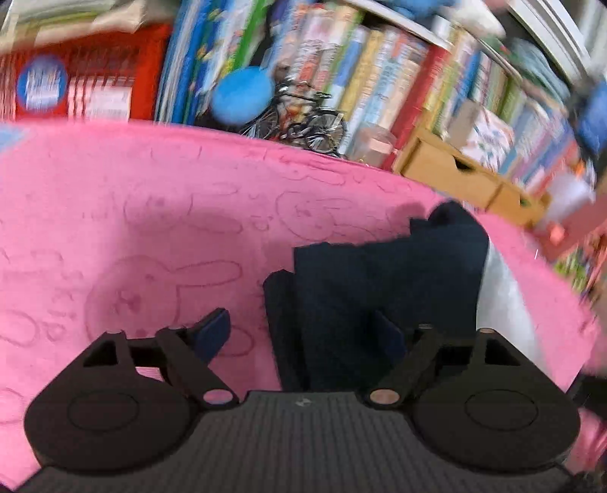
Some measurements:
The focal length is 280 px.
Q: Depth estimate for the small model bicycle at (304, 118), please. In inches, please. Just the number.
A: 14.4
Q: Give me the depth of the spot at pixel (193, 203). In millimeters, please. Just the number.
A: 213
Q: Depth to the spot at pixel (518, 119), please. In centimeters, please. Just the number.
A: 41.0
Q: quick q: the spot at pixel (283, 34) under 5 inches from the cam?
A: no
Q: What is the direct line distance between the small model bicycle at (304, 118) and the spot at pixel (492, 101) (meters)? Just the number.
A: 0.387
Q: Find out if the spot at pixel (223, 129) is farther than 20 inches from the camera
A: no
